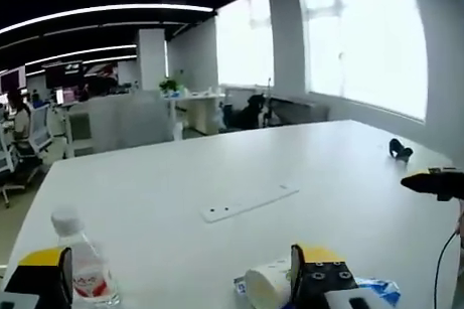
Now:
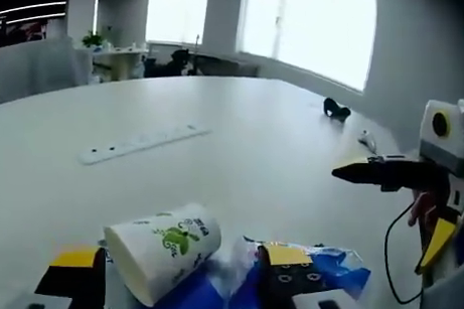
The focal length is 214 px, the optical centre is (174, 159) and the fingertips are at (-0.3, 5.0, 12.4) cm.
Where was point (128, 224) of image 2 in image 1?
[265, 268]
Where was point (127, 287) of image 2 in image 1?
[253, 306]
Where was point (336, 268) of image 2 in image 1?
[380, 292]
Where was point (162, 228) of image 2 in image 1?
[283, 270]
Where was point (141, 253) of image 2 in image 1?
[276, 284]
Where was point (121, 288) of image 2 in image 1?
[249, 307]
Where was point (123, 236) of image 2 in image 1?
[265, 274]
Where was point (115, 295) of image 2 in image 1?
out of view
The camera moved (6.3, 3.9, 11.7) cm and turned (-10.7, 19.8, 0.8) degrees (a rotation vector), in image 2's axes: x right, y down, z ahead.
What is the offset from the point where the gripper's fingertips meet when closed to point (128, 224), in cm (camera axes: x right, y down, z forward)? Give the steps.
In image 1: (265, 268)
Lens distortion: too large to triangulate
Estimated depth: about 14.9 cm
Right of the camera: about -3.4 cm
Down from the camera: about 4.8 cm
Offset = (right, down, depth) - fingertips = (-3.4, 4.8, 14.9) - (-0.3, 5.0, 12.4) = (-3.1, -0.2, 2.5) cm
If I closed now, would that point be between the fingertips? no
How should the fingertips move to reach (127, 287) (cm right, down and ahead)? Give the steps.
In image 1: (253, 306)
Lens distortion: too large to triangulate
Estimated depth: about 15.9 cm
Right of the camera: about -4.2 cm
Down from the camera: about 11.1 cm
Offset = (right, down, depth) - fingertips = (-4.2, 11.1, 15.9) - (-0.3, 5.0, 12.4) = (-3.9, 6.1, 3.5) cm
If I closed now, would that point be between the fingertips? no
